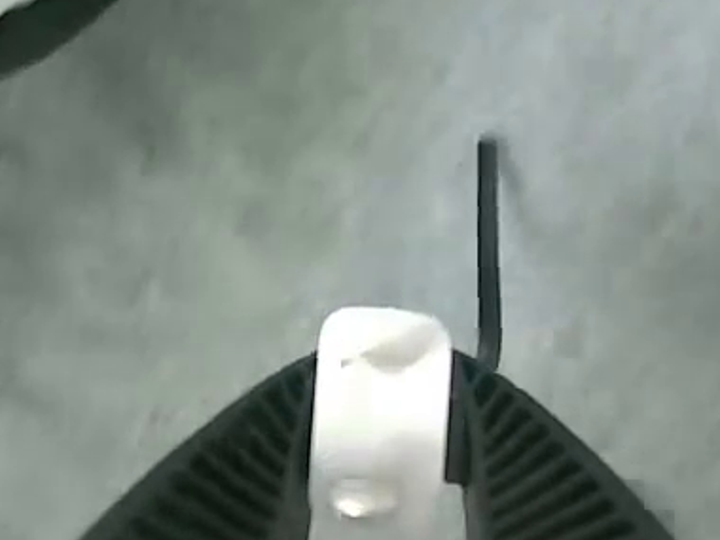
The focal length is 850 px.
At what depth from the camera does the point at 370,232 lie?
0.241m

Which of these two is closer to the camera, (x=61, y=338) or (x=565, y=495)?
(x=565, y=495)

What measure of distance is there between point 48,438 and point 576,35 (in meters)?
0.186

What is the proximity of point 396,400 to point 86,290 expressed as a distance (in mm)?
151

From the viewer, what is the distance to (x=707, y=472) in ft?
0.875

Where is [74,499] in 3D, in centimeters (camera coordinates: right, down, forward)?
(-8.1, 6.5, 25.9)

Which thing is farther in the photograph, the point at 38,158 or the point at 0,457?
the point at 0,457

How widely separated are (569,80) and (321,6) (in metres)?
0.071

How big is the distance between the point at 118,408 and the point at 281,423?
0.503 feet

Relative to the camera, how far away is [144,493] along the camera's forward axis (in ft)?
0.320

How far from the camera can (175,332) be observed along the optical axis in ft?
0.809

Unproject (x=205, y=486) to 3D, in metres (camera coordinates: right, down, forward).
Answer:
(-0.017, 0.024, 0.099)

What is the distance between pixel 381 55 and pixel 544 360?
102mm

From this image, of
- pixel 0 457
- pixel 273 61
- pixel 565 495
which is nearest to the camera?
pixel 565 495

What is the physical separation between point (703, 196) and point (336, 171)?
0.108 meters

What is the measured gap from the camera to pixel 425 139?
0.235m

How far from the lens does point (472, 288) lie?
0.247 m

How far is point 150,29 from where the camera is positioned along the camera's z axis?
0.225 metres

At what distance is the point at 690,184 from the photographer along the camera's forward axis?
24.1 cm

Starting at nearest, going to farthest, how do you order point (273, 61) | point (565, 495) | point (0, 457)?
point (565, 495)
point (273, 61)
point (0, 457)

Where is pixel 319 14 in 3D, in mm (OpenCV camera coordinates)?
(-11, -67, 225)

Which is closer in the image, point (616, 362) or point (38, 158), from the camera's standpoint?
point (38, 158)

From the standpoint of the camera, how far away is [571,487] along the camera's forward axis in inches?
3.87
